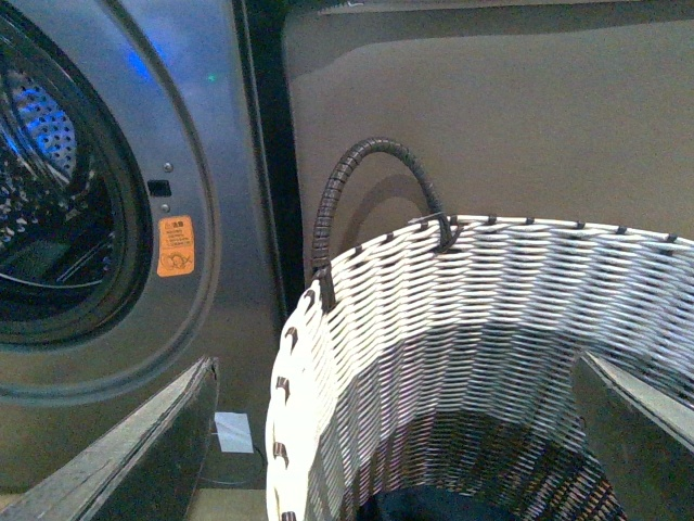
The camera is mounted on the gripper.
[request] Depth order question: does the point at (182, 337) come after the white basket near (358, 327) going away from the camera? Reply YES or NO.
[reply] YES
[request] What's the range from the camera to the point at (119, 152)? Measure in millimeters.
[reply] 377 millimeters
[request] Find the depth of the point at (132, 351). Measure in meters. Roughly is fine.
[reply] 0.50 meters
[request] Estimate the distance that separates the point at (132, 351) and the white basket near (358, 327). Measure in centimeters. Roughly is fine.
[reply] 29 centimeters
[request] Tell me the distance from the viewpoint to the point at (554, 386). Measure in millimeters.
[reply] 489 millimeters
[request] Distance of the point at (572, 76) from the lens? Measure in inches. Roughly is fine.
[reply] 14 inches
